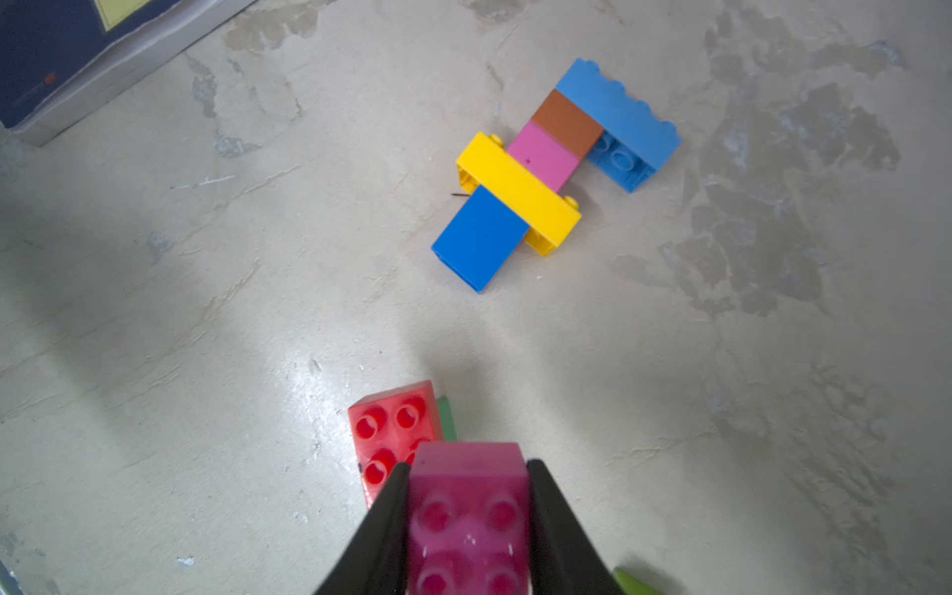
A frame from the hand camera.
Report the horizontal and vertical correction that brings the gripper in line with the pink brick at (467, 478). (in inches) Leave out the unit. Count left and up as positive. (0.0, 0.7)
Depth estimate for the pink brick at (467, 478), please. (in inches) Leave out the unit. 3.0
